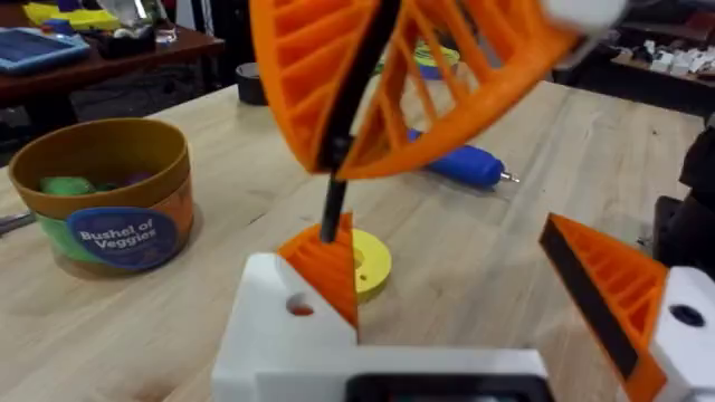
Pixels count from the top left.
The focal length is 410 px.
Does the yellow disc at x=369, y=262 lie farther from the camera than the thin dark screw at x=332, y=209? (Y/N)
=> Y
